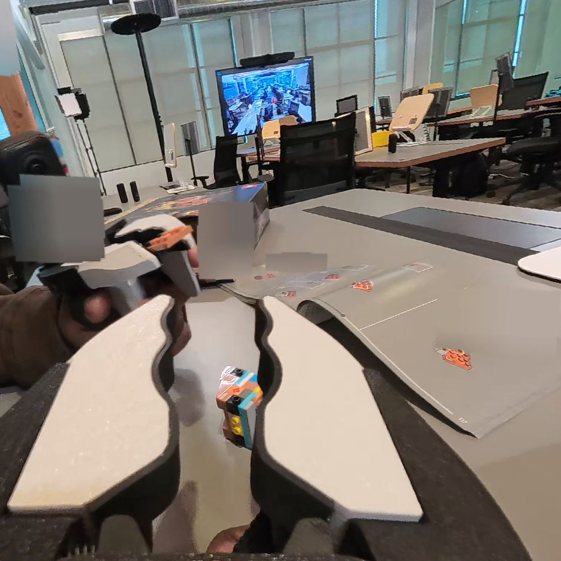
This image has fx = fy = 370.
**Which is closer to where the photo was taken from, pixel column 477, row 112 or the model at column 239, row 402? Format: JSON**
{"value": "model at column 239, row 402"}

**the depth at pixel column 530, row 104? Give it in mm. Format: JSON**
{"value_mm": 4579}

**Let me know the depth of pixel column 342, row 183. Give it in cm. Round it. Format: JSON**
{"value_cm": 261}

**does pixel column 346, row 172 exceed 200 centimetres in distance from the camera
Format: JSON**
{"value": true}

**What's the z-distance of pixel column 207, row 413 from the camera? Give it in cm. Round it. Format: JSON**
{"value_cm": 26}

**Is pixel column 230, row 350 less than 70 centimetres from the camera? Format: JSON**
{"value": true}

